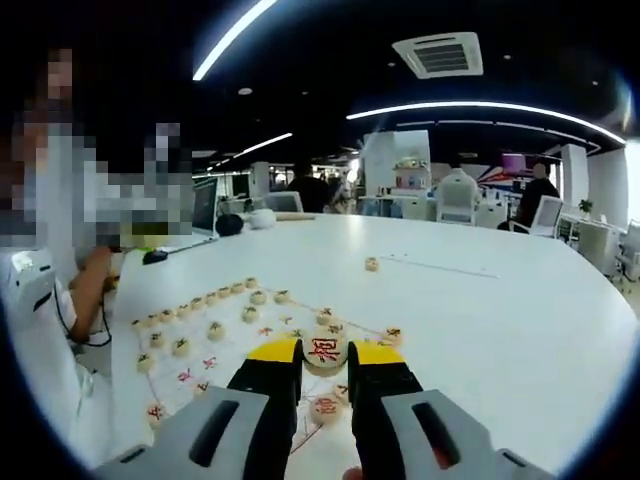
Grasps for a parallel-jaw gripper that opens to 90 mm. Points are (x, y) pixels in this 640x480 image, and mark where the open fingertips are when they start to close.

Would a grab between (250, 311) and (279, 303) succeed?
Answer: No

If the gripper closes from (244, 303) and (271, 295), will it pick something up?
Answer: Yes

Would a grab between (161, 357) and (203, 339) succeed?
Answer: Yes

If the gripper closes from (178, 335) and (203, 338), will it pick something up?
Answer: No

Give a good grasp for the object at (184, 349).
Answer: [[169, 348], [195, 352]]

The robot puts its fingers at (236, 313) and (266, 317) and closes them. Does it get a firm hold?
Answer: Yes

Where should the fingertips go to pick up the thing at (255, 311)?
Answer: [[236, 318], [265, 312]]

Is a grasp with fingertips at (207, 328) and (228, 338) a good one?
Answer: Yes

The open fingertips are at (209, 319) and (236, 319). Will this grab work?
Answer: No

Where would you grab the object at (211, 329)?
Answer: [[201, 337], [233, 328]]

